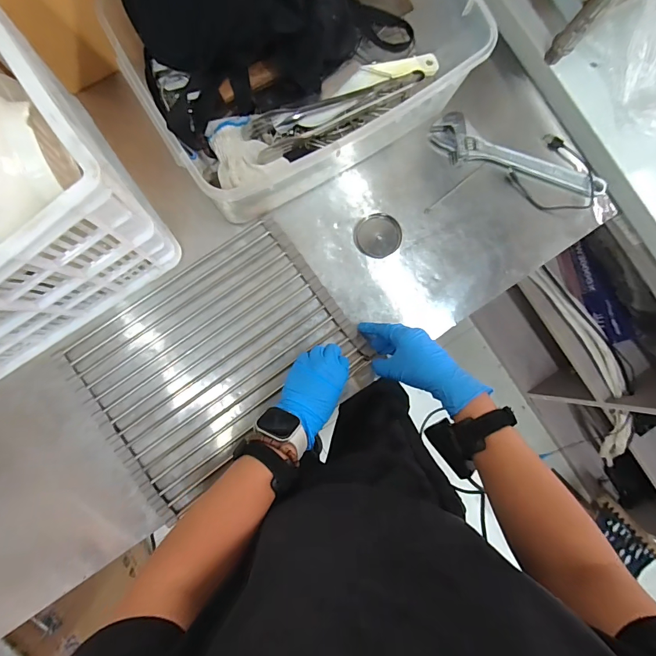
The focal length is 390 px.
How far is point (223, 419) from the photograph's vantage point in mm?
550

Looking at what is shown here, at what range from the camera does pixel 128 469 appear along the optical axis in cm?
52.2

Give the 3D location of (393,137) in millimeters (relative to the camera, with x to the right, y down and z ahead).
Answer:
(101, -295, 616)

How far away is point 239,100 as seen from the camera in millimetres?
526

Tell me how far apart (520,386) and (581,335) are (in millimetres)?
433

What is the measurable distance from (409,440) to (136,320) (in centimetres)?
45.4

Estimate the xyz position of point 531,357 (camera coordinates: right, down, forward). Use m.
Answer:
(0.684, 0.099, 1.335)

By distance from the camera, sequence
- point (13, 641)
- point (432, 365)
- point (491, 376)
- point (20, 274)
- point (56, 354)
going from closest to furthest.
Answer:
point (20, 274), point (432, 365), point (56, 354), point (13, 641), point (491, 376)

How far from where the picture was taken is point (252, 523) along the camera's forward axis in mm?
368

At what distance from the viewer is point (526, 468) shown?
0.388 m

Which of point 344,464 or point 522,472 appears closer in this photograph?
point 522,472

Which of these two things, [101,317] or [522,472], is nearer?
[522,472]

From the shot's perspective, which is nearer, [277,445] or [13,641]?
[277,445]

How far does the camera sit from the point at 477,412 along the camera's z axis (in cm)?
43.3

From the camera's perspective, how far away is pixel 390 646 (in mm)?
214

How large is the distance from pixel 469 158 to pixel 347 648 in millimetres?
635

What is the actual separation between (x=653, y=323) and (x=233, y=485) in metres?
1.062

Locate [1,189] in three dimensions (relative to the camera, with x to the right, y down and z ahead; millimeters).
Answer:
(-273, -116, 321)

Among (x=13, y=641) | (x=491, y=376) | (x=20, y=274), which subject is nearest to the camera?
(x=20, y=274)

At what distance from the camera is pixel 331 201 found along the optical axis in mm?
605

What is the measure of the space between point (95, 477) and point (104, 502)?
0.035 metres

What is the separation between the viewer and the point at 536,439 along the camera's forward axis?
55.10 inches

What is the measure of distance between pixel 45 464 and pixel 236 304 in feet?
1.108
